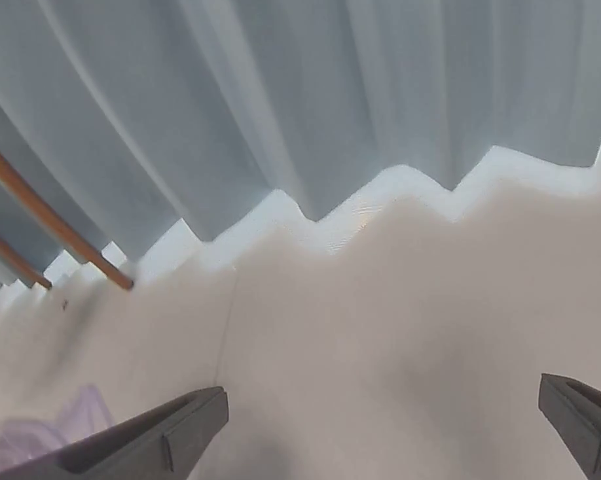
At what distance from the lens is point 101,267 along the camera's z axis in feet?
2.06

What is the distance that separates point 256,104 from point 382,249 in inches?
10.65

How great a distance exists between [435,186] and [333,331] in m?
0.30

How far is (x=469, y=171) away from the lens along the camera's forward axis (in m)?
0.47

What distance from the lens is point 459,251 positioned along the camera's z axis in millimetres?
441

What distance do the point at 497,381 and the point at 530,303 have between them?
0.359 feet

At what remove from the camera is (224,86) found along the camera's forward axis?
0.46 m

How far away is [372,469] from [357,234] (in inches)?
13.38

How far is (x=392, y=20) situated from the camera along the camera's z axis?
1.142 feet

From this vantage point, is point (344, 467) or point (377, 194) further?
point (377, 194)

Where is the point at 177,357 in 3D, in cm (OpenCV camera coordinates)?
(-19.6, 17.9, 51.7)

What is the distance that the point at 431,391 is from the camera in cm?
33.9

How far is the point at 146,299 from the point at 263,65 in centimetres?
47.9

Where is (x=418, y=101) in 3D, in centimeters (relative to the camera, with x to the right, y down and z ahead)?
(15.1, -18.5, 40.9)

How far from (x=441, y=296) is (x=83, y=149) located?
59.0cm

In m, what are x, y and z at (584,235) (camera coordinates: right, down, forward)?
(0.392, -0.002, 0.364)

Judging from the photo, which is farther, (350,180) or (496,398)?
(350,180)

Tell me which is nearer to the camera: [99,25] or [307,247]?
[99,25]

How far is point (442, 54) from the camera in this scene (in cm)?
32.4

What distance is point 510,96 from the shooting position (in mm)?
399

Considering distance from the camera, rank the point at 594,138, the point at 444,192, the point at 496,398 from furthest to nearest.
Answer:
1. the point at 444,192
2. the point at 594,138
3. the point at 496,398

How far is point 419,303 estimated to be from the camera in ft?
1.36

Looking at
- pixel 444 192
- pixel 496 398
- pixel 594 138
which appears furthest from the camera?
pixel 444 192
